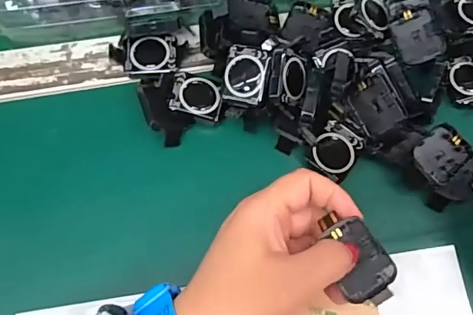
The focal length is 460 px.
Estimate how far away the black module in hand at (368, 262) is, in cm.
24.9
